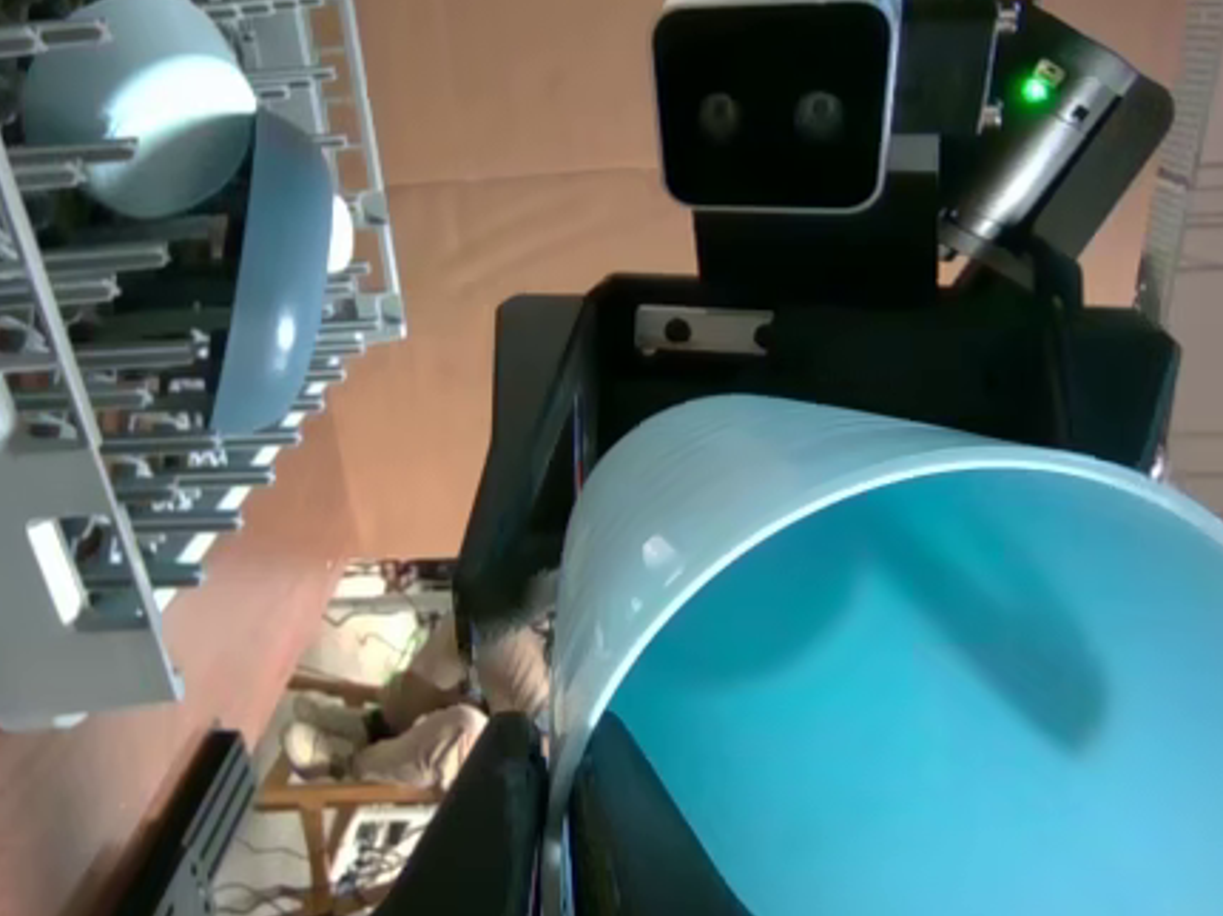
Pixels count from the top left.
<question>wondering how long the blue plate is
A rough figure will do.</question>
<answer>around 170 millimetres</answer>
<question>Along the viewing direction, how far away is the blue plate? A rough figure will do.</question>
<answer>around 482 millimetres</answer>
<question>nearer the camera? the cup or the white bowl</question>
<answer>the cup</answer>
